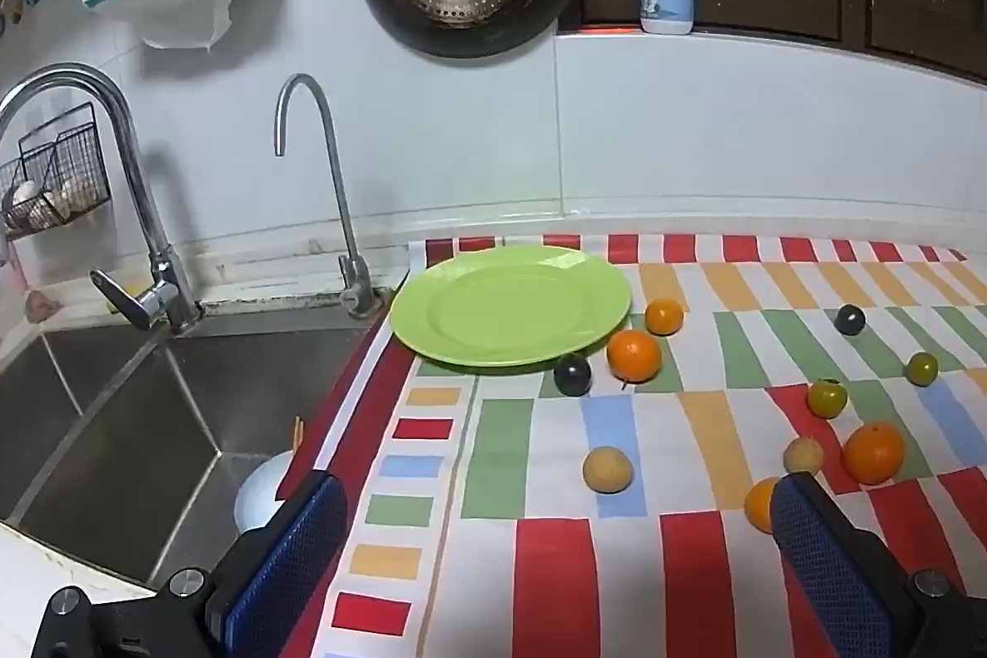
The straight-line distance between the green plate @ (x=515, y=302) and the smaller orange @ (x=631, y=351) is 15.4 cm.
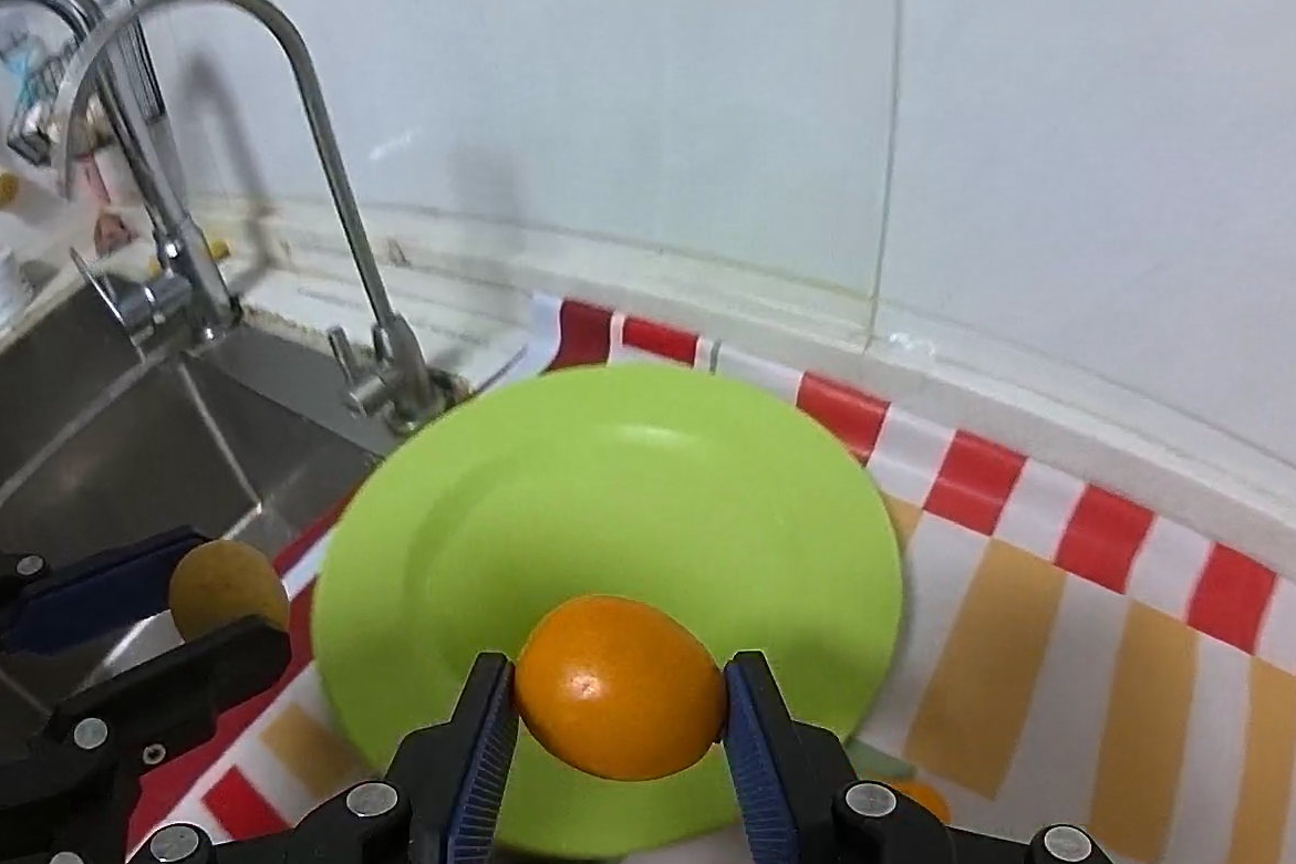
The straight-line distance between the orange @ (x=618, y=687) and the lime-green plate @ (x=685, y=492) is 17.7 cm.
